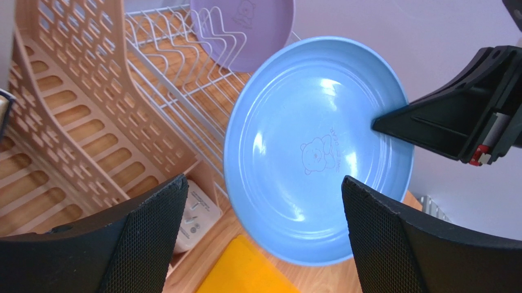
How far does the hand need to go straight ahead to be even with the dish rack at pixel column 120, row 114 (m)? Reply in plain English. Something like 0.147m.
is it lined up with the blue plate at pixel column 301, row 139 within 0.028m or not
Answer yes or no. no
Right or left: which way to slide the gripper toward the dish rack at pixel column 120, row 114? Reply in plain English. Left, no doubt.
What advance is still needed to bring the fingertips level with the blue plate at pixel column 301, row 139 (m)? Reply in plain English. Approx. 0.081m.
